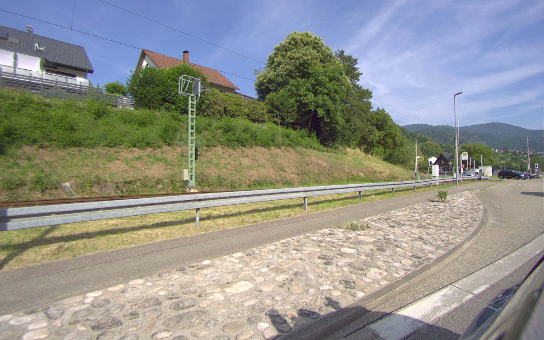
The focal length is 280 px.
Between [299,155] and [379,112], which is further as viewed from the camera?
[379,112]

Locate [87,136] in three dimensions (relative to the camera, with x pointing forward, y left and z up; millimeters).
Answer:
(18225, 11712, 1899)

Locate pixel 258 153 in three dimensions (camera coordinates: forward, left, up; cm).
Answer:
(2542, 88, 113)

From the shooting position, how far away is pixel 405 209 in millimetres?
9650

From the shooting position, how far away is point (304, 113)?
42.2m

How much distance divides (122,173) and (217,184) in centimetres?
581

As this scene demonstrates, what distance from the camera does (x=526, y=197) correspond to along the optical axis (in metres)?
15.2

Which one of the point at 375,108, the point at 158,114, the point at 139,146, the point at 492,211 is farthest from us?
the point at 375,108

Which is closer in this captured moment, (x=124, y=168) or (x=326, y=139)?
(x=124, y=168)

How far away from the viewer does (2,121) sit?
16171mm

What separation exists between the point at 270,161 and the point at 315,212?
16.4 meters

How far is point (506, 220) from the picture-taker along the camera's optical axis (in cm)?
820

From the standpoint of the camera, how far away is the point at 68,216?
4531 millimetres

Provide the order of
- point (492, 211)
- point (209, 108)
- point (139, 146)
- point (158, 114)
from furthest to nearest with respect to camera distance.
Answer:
point (209, 108) > point (158, 114) > point (139, 146) > point (492, 211)

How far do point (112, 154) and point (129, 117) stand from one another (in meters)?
4.58

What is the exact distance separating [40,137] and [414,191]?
885 inches

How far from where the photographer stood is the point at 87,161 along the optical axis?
16327mm

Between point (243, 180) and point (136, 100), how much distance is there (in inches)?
472

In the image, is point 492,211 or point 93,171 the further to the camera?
point 93,171

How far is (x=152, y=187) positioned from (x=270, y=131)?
16208 mm

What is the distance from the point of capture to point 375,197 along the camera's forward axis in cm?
1328

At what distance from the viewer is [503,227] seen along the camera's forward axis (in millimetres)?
7215

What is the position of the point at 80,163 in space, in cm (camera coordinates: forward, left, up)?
(1583, 1057, 19)
